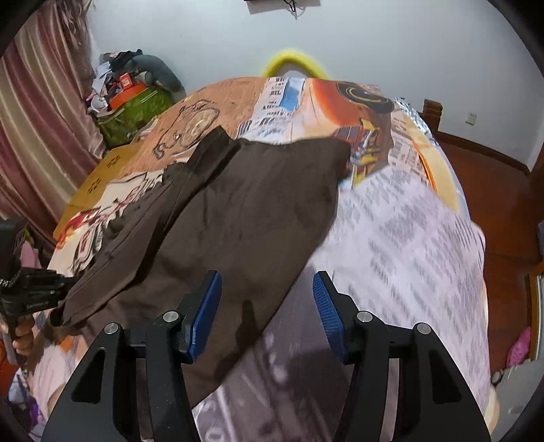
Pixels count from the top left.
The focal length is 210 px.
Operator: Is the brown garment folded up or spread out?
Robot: Spread out
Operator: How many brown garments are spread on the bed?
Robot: There is one brown garment spread on the bed.
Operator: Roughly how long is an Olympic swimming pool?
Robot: 50 metres
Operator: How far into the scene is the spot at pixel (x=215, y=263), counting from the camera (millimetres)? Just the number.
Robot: 177
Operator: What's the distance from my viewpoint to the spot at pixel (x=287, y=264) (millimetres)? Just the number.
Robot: 163
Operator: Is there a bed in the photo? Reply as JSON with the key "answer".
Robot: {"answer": "yes"}
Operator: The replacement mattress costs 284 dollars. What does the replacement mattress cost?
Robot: The replacement mattress costs 284 dollars.
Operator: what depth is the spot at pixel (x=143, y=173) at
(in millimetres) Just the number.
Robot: 483
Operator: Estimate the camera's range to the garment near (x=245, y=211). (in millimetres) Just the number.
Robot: 197
